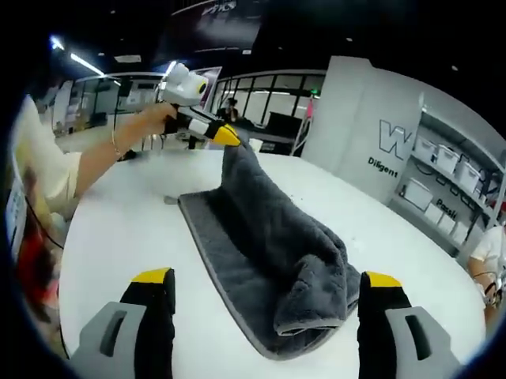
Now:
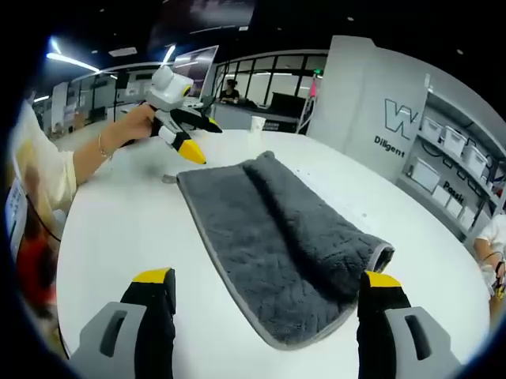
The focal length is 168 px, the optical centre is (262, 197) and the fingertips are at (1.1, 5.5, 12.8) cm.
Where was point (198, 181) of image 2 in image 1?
[199, 204]
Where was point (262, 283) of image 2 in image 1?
[258, 303]
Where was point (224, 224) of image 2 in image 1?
[223, 247]
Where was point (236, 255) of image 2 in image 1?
[234, 277]
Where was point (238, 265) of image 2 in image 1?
[236, 286]
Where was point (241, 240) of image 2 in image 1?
[239, 263]
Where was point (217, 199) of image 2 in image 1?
[216, 222]
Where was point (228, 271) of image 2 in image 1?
[226, 290]
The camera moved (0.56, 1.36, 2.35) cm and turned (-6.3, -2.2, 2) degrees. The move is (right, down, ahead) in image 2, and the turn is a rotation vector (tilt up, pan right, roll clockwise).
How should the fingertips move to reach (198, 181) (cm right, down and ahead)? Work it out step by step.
Match in image 1: (199, 204)
Lens distortion: small
Corrected for the turn = (199, 204) rotated by (6.3, 2.2, -2) degrees = (206, 188)
Parallax in x = 206 − 198 = 8 px, too small to triangulate
Depth by eye ≈ 30.6 cm
Right of the camera ≈ -12.2 cm
Down from the camera ≈ -2.9 cm
Offset = (right, down, depth) − fingertips = (-12.2, -2.9, 30.6) − (1.1, 5.5, 12.8) = (-13.3, -8.4, 17.8) cm
Between the fingers? no
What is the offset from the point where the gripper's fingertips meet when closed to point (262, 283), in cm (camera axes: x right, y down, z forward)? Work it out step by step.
Match in image 1: (258, 303)
Lens distortion: too large to triangulate
Depth by eye ≈ 16.3 cm
Right of the camera ≈ 0.1 cm
Down from the camera ≈ 9.3 cm
Offset = (right, down, depth) − fingertips = (0.1, 9.3, 16.3) − (1.1, 5.5, 12.8) = (-1.0, 3.8, 3.5) cm
Between the fingers? no
